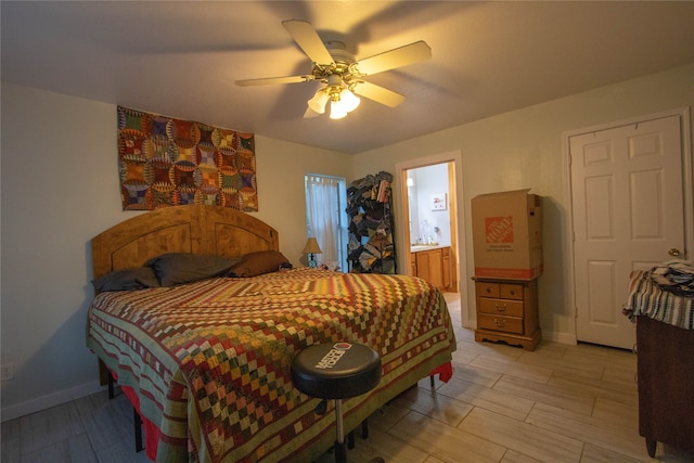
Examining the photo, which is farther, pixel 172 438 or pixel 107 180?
pixel 107 180

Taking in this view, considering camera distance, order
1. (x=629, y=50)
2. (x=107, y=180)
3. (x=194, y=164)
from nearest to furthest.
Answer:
(x=629, y=50), (x=107, y=180), (x=194, y=164)

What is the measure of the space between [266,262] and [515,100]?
9.58ft

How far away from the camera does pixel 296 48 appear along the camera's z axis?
6.19 ft

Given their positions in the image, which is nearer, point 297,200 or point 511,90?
point 511,90

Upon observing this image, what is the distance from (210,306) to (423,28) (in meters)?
2.01

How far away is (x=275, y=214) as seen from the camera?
372 cm

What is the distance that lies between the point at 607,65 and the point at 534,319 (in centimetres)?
221

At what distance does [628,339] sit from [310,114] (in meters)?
3.35

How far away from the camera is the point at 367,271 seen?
4.14 meters

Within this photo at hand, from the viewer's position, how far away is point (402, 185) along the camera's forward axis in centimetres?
413

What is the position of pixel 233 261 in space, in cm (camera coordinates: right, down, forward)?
(-112, 30, 296)

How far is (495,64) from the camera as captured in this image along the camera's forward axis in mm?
2191

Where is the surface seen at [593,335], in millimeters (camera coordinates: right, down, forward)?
(2315, 977, 2818)

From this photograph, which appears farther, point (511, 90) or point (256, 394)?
point (511, 90)

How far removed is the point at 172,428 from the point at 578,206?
11.4 feet

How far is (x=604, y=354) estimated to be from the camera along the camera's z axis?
105 inches

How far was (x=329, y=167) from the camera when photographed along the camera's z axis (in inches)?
170

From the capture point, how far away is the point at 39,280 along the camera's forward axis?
7.29 ft

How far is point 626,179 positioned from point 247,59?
10.6ft

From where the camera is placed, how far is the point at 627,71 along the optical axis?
2.39 meters

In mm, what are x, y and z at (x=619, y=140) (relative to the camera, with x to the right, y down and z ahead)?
(2406, -804, 2650)

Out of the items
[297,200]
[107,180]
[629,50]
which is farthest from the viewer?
[297,200]
